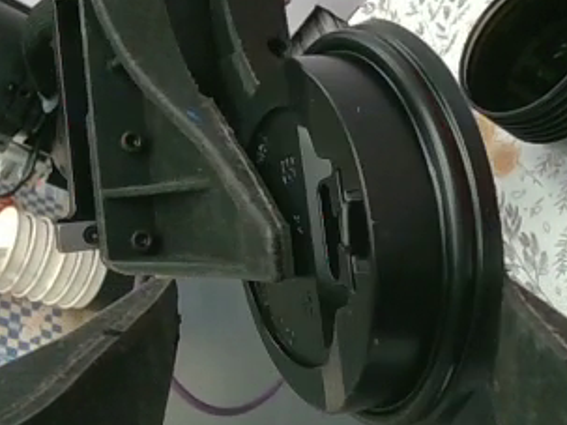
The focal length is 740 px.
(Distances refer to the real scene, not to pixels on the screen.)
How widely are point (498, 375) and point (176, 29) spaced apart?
151 millimetres

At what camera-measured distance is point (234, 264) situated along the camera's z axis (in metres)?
0.180

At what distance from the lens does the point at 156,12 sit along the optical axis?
0.213m

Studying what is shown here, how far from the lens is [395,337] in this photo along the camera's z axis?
0.136 m

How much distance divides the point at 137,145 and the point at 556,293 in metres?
0.338

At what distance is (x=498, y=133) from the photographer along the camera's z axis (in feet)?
1.823

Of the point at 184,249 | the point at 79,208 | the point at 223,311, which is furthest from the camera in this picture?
the point at 223,311

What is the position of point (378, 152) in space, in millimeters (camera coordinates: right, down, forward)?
(17, -11, 132)

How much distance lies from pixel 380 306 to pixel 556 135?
0.966ft

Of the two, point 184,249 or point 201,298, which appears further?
point 201,298

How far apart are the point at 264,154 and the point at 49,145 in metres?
0.168

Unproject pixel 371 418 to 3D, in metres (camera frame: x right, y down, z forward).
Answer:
(0.019, 0.044, 0.158)

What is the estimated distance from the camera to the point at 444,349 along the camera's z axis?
0.449 ft

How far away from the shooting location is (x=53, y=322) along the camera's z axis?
0.818 m

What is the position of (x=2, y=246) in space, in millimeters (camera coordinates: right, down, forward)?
(-285, 34, 773)

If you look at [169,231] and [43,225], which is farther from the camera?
[43,225]

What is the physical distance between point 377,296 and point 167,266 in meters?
0.095

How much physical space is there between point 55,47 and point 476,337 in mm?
169

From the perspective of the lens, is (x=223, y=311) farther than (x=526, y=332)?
Yes

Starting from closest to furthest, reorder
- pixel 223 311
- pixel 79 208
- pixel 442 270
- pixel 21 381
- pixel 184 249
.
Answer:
pixel 21 381 → pixel 442 270 → pixel 184 249 → pixel 79 208 → pixel 223 311

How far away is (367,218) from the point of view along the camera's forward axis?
0.428 feet

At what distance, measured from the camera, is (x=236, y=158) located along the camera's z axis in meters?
0.180

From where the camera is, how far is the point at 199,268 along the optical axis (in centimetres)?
19.8
